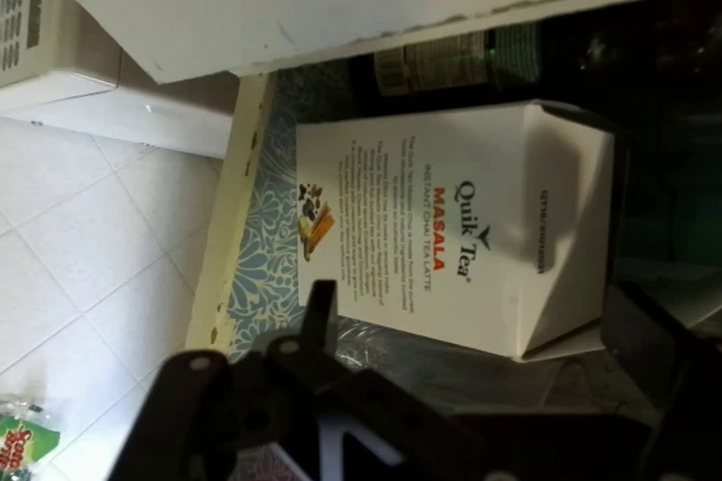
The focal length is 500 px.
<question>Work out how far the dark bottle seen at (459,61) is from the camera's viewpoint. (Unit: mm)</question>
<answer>approx. 231 mm</answer>
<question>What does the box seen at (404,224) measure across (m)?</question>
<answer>approx. 0.093 m</answer>
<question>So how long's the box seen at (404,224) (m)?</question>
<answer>approx. 0.149 m</answer>
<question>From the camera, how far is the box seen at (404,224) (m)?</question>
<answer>approx. 0.211 m</answer>
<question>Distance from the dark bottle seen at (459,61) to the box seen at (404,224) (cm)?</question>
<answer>approx. 8.4 cm</answer>
